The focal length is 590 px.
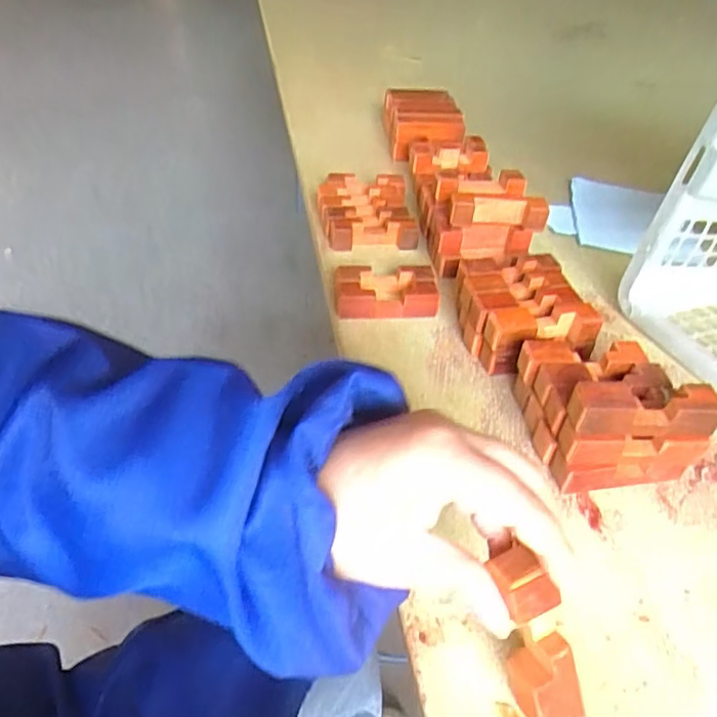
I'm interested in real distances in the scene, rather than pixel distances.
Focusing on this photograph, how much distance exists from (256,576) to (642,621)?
0.194m

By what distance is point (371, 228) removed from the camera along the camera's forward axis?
1.751 feet

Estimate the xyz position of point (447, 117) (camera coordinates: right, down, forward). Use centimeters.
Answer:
(9.6, -26.1, 64.3)

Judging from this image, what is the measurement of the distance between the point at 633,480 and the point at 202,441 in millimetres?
255

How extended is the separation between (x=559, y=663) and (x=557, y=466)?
0.427ft

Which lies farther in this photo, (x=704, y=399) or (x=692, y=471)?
(x=692, y=471)

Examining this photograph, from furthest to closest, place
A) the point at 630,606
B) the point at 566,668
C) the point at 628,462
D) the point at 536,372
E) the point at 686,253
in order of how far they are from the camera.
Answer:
the point at 686,253 > the point at 536,372 > the point at 628,462 > the point at 630,606 > the point at 566,668

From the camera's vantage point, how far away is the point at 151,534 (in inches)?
8.58

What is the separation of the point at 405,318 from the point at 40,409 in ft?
0.905

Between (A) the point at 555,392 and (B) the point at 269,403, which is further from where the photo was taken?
(A) the point at 555,392

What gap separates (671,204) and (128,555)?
413mm

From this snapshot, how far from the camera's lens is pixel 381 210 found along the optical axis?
54.0 cm

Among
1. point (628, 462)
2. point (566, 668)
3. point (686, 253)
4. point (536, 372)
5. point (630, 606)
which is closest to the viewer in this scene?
point (566, 668)

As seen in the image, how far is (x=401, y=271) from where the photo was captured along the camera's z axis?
1.537ft

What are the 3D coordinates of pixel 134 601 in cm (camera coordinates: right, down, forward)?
(-24.9, 27.1, 66.2)

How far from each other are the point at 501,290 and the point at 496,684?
249 mm

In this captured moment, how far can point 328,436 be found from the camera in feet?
0.710

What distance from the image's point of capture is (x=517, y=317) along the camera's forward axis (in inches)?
15.61

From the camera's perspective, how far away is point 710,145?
15.48 inches

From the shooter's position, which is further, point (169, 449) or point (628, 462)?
point (628, 462)

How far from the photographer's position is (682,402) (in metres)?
0.316

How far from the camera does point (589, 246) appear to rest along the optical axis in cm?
54.3

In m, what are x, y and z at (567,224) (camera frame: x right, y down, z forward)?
(0.202, -0.129, 0.573)
